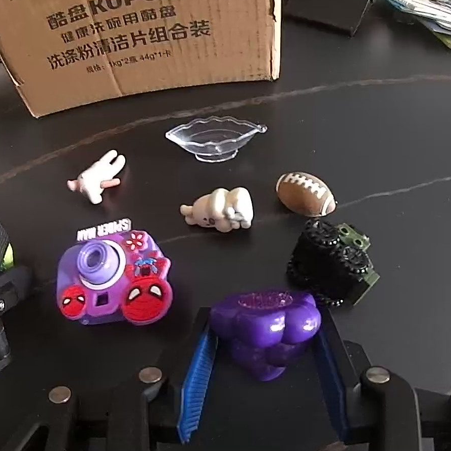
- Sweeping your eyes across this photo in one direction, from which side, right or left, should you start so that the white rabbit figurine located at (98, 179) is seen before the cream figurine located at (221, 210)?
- left
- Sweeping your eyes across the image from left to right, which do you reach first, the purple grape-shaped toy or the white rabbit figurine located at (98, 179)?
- the white rabbit figurine
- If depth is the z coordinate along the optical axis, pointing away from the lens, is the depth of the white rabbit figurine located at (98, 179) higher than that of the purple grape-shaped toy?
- yes
